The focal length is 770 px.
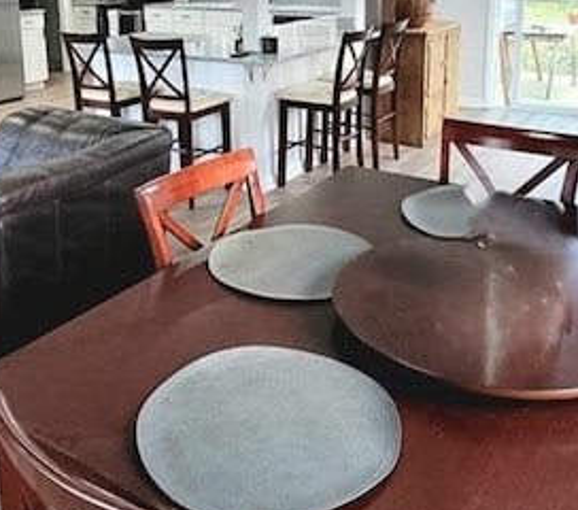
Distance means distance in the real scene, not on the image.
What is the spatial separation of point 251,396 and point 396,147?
4611mm

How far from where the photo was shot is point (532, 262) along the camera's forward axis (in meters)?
1.77

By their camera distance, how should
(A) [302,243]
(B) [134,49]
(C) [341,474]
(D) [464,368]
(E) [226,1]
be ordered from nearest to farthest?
(C) [341,474], (D) [464,368], (A) [302,243], (B) [134,49], (E) [226,1]

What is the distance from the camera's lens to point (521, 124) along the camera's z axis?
22.2ft

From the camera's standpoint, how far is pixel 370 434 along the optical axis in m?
1.19

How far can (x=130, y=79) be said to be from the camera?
5401mm

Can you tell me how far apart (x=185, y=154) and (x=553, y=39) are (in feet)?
14.0

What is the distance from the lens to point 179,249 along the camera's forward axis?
3988 millimetres

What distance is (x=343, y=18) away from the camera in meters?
6.10

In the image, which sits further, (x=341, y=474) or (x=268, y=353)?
(x=268, y=353)

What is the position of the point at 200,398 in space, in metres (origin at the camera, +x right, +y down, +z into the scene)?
(-0.15, 0.23, 1.27)

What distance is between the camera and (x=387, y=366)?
1.38 m

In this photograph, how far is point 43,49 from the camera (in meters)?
8.69

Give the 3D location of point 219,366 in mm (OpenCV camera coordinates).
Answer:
(-123, 191, 1356)

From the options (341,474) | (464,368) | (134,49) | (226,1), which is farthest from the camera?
(226,1)

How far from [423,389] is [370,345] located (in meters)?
0.12

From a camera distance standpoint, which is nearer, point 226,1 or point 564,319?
point 564,319

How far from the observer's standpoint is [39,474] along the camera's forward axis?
0.89 metres

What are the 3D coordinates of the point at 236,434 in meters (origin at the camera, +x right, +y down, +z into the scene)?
(-0.08, 0.27, 1.18)

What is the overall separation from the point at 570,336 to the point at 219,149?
372cm

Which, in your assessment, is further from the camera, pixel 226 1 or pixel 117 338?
pixel 226 1

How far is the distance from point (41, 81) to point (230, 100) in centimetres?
485

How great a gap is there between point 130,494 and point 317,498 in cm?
26
